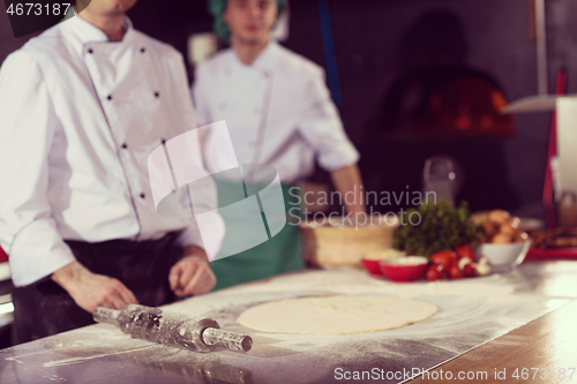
<question>Determine whether the pizza dough is positioned at a distance of less than 4 metres from the camera.</question>
<answer>yes</answer>
<question>How far back from the lens is the rolling pin at (172, 329)? Give it in m. Leave out the unit.</question>
<answer>1.69</answer>
<question>Give an estimate of the distance between the rolling pin at (172, 329) and the black apron at (99, 260). Give it in m. Leave out the unit.</question>
<answer>0.52</answer>
